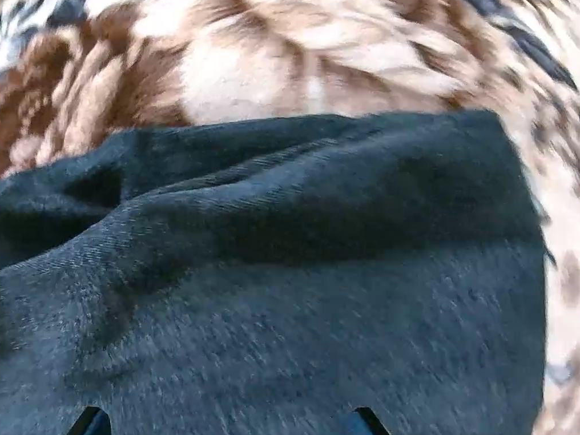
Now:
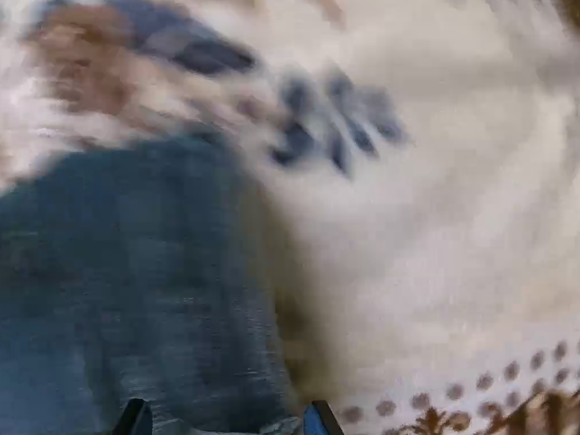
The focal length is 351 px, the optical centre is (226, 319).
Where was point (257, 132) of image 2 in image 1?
out of view
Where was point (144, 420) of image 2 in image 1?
on the gripper
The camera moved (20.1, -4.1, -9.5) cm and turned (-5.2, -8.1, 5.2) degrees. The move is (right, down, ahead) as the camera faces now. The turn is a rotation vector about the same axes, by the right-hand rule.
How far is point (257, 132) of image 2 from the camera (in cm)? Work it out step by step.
In image 1: out of view, so can't triangulate
Depth by eye ≈ 14.9 cm
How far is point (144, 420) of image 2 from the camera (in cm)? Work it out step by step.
In image 1: it moves with the camera, so can't triangulate
Depth by eye ≈ 11.0 cm
